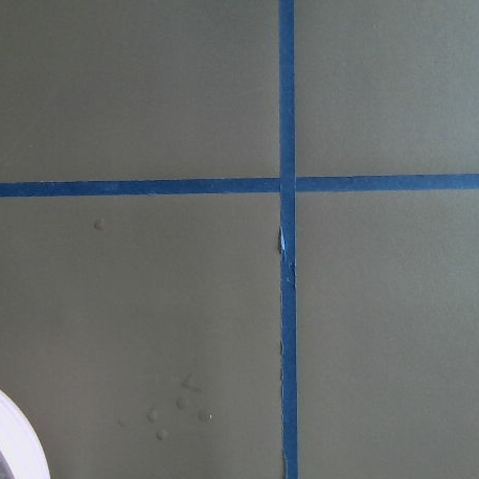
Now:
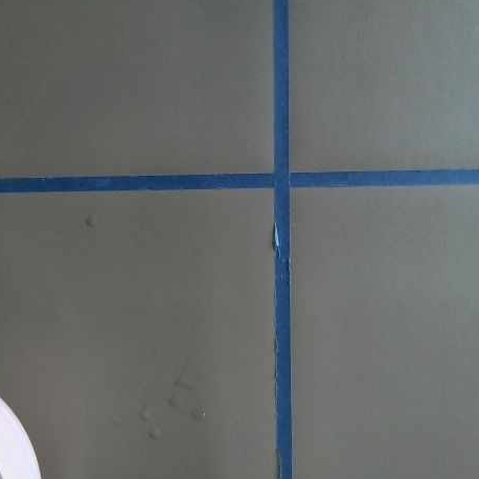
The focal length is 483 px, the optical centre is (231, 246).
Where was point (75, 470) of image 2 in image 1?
[83, 470]
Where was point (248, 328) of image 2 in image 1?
[254, 331]
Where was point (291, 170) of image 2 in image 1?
[297, 175]
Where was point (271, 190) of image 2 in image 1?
[277, 195]
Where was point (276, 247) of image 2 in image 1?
[282, 250]
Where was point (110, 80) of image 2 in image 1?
[118, 85]
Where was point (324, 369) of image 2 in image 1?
[330, 372]
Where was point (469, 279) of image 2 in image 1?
[473, 283]
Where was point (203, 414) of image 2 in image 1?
[209, 416]
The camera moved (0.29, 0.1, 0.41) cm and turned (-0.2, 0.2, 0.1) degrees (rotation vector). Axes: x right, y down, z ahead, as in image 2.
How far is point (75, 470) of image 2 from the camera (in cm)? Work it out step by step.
Match in image 1: (83, 470)
Lens distortion: small
Corrected for the turn = (83, 470) rotated by (0.2, -0.2, -0.1) degrees = (82, 468)
Disparity in x = 82 − 75 = 7 px, too small to triangulate
Estimated depth ≈ 32.9 cm
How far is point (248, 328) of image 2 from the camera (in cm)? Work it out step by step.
Match in image 1: (254, 331)
Lens distortion: small
Corrected for the turn = (254, 331) rotated by (0.2, -0.2, -0.1) degrees = (252, 329)
Disparity in x = 252 − 248 = 4 px, too small to triangulate
Estimated depth ≈ 32.6 cm
